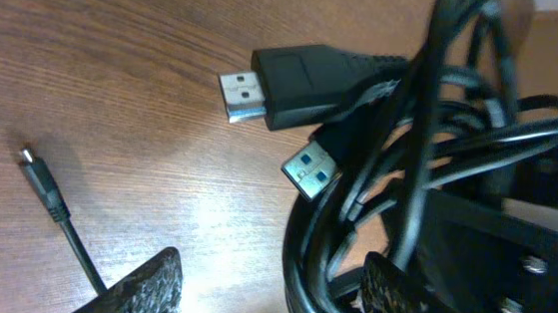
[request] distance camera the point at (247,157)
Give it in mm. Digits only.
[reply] 284
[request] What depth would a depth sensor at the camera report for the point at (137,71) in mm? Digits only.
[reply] 201
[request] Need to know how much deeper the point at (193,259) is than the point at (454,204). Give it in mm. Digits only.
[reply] 150
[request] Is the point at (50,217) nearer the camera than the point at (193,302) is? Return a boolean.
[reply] True
